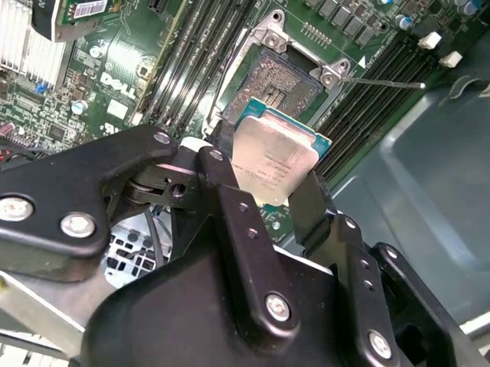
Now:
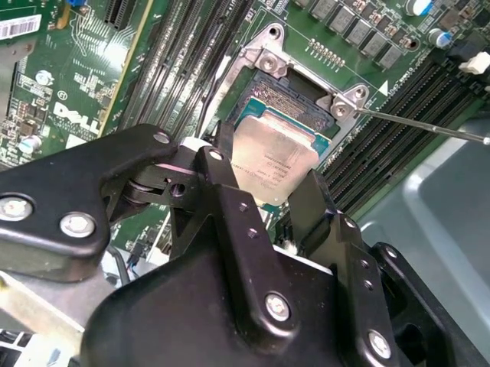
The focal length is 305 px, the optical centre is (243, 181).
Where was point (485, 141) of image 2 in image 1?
[422, 86]
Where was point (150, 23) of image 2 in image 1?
[185, 7]
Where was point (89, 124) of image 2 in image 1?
[127, 91]
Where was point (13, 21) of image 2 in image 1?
[92, 3]
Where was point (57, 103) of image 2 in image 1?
[103, 73]
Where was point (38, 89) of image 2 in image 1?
[90, 61]
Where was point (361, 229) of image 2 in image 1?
[347, 183]
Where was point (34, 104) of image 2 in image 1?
[85, 73]
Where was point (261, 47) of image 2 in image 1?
[267, 28]
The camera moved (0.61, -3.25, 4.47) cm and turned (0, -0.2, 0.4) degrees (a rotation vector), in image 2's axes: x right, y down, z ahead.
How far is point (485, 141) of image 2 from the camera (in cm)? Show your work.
Match in image 1: (422, 86)
Lens distortion: small
Corrected for the turn = (422, 86) rotated by (0, 0.2, -0.4) degrees = (423, 85)
Parallax in x = 423 - 485 = -62 px
Pixels from centre = 423 - 243 = 180 px
Depth = (focal length * move right - pixels from centre * move ahead) / parallax = (305 * 0.61 - 180 * 4.47) / (-62) = (186.05 - 804.6) / (-62) = -618.55 / (-62) = 10.0 cm
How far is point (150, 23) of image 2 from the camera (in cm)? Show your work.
Match in image 1: (185, 7)
Lens distortion: small
Corrected for the turn = (185, 7) rotated by (0, 0.2, -0.4) degrees = (185, 8)
Parallax in x = 185 - 150 = 35 px
Pixels from centre = 185 - 243 = -58 px
Depth = (focal length * move right - pixels from centre * move ahead) / parallax = (305 * 0.61 - (-58) * 4.47) / 35 = (186.05 - (-259.26)) / 35 = 445.31 / 35 = 12.7 cm
